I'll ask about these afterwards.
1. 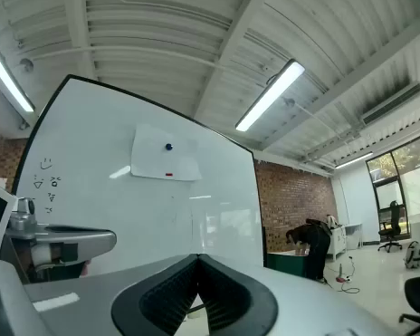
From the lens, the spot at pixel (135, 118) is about 19.3 in away.
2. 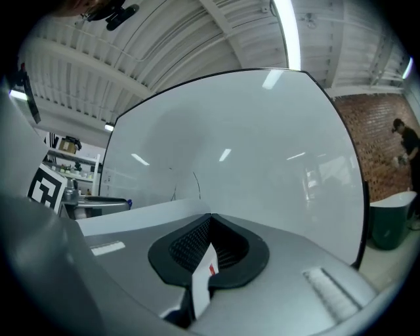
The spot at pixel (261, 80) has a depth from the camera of 11.7 in.
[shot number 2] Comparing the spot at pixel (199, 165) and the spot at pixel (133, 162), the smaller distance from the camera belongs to the spot at pixel (199, 165).
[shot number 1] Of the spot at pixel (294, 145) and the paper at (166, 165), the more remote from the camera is the spot at pixel (294, 145).
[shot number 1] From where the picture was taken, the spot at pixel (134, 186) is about 15.8 in away.
